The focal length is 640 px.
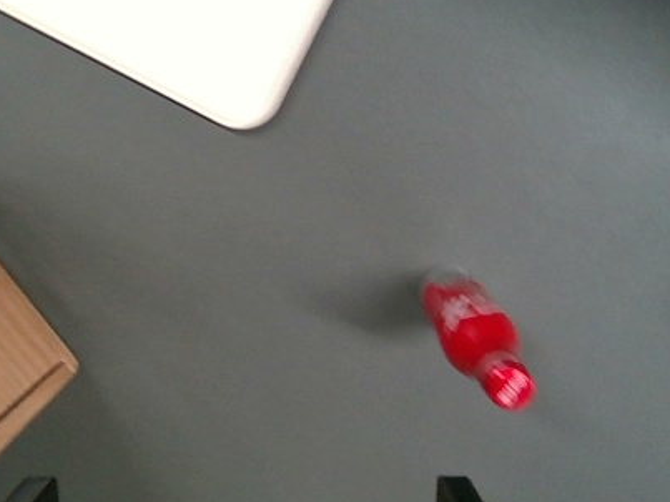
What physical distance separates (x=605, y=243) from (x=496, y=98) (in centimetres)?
15.6

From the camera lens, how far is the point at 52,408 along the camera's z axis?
1.928 ft

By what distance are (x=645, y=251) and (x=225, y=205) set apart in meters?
0.360

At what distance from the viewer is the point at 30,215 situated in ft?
1.791

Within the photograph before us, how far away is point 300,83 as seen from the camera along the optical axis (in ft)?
1.732

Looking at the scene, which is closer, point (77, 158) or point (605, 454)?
point (77, 158)

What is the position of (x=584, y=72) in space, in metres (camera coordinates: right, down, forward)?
(0.198, -0.143, 0.532)

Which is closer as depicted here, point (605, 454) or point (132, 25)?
point (132, 25)

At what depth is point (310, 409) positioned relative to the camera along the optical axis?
59.1cm

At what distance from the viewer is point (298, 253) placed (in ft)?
1.833

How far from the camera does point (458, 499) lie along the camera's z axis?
0.416ft

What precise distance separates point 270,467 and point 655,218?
40.8 cm

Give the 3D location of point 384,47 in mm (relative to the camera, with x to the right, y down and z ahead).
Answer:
(39, -164, 524)

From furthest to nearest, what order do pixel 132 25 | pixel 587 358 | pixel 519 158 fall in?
pixel 587 358, pixel 519 158, pixel 132 25

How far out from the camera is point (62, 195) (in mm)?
543

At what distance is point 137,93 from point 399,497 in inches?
17.37

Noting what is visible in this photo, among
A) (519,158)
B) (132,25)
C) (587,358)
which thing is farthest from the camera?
(587,358)

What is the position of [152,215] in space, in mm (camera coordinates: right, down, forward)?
(-160, -31, 548)

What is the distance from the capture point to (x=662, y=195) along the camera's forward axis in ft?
1.822

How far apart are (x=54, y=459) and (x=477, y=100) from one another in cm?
51.3

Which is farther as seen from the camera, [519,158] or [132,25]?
[519,158]

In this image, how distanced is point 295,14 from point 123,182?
0.655ft

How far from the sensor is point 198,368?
58.1 centimetres
